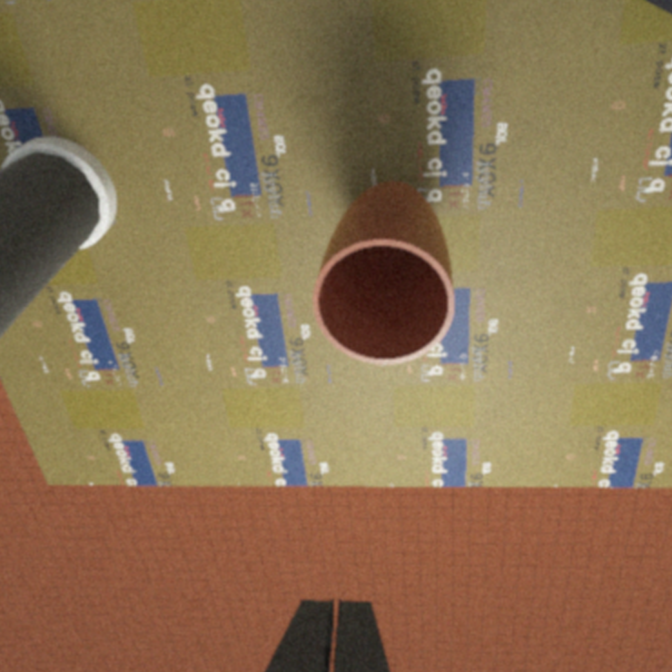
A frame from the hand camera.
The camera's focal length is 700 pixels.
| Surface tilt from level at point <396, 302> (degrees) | 85 deg |
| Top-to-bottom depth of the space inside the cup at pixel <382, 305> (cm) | 14.4 centimetres |
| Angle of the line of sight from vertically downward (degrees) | 32 deg |
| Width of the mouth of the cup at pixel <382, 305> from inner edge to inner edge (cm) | 8.5 centimetres |
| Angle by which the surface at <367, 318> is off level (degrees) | 88 deg |
